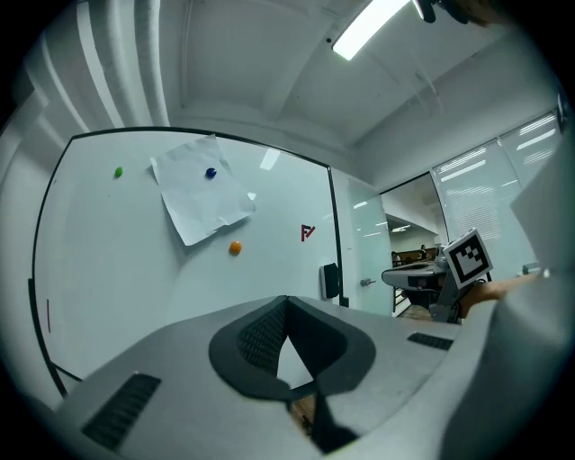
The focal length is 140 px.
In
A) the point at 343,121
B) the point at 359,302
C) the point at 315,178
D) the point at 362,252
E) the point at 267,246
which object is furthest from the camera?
the point at 343,121

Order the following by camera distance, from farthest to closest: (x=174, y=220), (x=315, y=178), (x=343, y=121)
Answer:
(x=343, y=121)
(x=315, y=178)
(x=174, y=220)

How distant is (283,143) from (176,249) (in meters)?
1.914

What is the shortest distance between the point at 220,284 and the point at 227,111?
220.1 centimetres

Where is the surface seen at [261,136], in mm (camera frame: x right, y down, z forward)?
(-348, -1248, 1588)

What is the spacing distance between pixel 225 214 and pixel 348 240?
5.061ft

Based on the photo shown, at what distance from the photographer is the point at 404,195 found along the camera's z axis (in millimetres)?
2788

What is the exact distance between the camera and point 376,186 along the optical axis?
2.225 metres

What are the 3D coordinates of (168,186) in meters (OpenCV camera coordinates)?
(-0.323, -0.118, 0.292)

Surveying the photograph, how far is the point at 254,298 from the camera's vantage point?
0.338 meters

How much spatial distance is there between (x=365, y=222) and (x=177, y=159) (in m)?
2.096

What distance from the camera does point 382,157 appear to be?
205.5cm

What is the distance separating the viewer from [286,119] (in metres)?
1.836

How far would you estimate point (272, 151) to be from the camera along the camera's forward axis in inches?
18.44

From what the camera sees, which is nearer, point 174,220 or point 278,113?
point 174,220

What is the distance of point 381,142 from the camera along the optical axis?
2023 mm

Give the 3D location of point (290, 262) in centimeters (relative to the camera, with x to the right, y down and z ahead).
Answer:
(0.8, 9.9, 40.7)

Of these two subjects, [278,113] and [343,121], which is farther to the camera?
[343,121]

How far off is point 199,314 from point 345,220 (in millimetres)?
1696

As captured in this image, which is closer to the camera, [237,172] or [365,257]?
[237,172]

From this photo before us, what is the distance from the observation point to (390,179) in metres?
1.979

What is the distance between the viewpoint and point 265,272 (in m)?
0.368

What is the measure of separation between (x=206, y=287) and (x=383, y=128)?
329.7 centimetres
